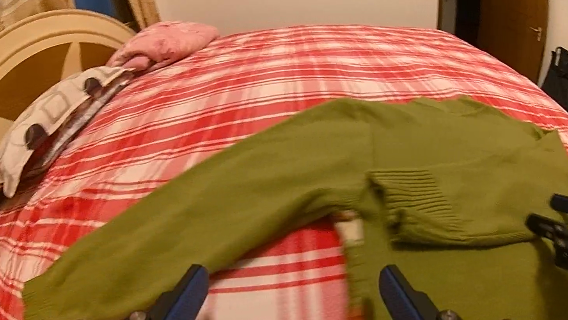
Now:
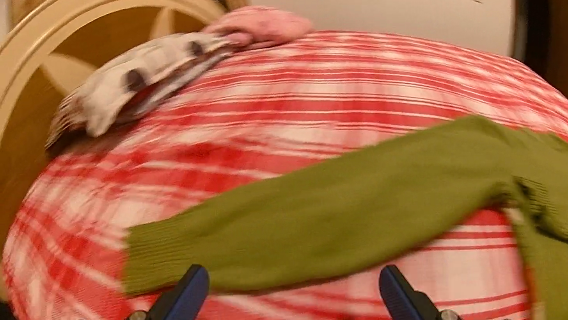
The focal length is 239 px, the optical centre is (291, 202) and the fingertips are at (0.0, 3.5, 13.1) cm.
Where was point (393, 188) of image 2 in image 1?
[185, 222]
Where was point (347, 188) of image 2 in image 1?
[145, 230]
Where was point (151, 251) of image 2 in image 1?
[34, 300]
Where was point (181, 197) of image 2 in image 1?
[53, 252]
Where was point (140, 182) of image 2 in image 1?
[35, 239]
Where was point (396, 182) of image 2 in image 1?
[190, 214]
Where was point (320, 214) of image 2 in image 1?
[118, 260]
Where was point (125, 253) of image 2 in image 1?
[24, 303]
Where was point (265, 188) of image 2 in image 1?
[93, 239]
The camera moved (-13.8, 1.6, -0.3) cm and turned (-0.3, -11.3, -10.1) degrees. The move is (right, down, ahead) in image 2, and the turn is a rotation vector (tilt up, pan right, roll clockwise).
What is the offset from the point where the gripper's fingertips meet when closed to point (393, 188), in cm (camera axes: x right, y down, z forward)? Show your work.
Match in image 1: (185, 222)
Lens distortion: too large to triangulate
Estimated depth ≈ 19.1 cm
Right of the camera ≈ 8.6 cm
Down from the camera ≈ -1.2 cm
Offset = (right, down, depth) - fingertips = (8.6, -1.2, 19.1) - (0.0, 3.5, 13.1) = (8.6, -4.7, 6.0) cm
Is that point where the fingertips would close? no
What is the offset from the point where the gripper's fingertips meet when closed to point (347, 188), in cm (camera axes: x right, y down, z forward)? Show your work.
Match in image 1: (145, 230)
Lens distortion: too large to triangulate
Estimated depth ≈ 19.9 cm
Right of the camera ≈ 4.8 cm
Down from the camera ≈ -1.1 cm
Offset = (right, down, depth) - fingertips = (4.8, -1.1, 19.9) - (0.0, 3.5, 13.1) = (4.8, -4.6, 6.8) cm
Is that point where the fingertips would close? no
